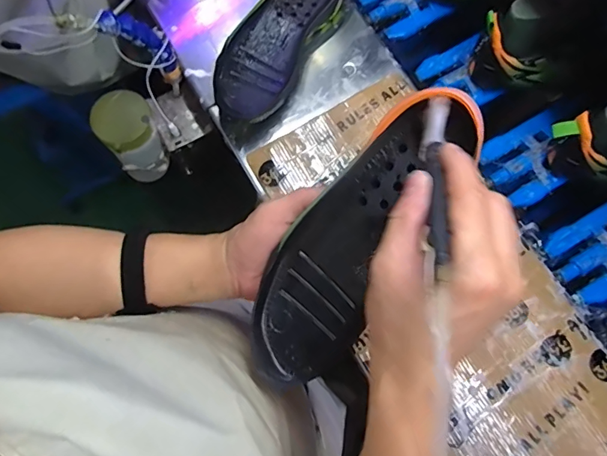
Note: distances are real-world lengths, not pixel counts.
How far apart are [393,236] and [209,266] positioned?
194mm

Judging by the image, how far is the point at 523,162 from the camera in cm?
57.5

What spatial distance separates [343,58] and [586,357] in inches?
17.73

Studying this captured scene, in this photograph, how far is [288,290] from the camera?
1.273 feet

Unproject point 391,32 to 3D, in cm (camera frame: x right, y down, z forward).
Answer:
(12.2, -27.3, 63.9)

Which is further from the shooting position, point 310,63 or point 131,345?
point 310,63

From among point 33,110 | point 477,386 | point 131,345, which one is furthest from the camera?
point 33,110

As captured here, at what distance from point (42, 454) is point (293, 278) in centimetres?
21.5

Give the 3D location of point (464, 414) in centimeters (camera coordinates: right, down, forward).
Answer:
(16.8, 19.5, 48.0)

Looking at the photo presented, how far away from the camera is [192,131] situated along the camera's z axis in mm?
631

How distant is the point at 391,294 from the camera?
26.2 centimetres

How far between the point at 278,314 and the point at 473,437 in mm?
263

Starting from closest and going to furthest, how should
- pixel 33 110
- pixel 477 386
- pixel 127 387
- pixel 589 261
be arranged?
1. pixel 127 387
2. pixel 477 386
3. pixel 589 261
4. pixel 33 110

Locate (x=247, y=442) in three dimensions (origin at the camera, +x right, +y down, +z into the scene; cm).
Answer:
(-3.6, 13.7, 29.4)

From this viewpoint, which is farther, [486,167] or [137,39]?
[486,167]

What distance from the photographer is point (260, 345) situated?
0.38 meters

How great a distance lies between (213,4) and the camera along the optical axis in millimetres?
633

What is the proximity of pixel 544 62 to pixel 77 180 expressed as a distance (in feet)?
3.65

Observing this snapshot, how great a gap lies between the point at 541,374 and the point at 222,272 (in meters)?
0.35

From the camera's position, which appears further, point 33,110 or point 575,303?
point 33,110

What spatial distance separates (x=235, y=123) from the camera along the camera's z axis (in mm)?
569

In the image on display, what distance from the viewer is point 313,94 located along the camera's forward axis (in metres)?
0.60

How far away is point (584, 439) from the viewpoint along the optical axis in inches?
18.55
